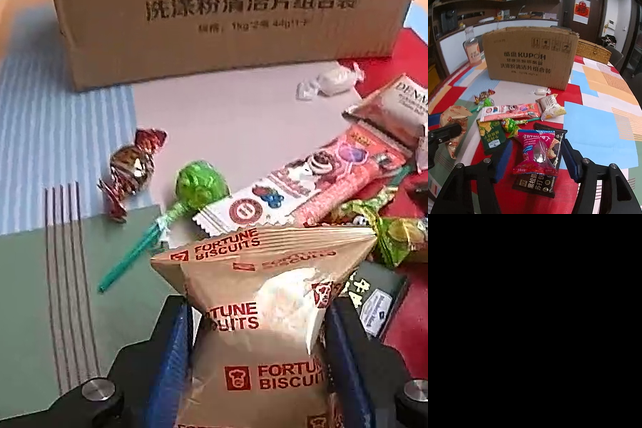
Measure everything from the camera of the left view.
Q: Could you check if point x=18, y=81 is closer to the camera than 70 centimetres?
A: yes
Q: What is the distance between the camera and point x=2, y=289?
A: The estimated depth of point x=2, y=289 from the camera is 19 centimetres.
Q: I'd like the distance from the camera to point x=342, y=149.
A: The depth of point x=342, y=149 is 23 centimetres.
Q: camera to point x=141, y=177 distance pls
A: The camera sees point x=141, y=177 at a depth of 22 centimetres.
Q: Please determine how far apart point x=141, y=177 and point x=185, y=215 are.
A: Measured point to point, point x=141, y=177 and point x=185, y=215 are 3 centimetres apart.
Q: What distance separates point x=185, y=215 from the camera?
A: Point x=185, y=215 lies at roughly 22 centimetres from the camera.
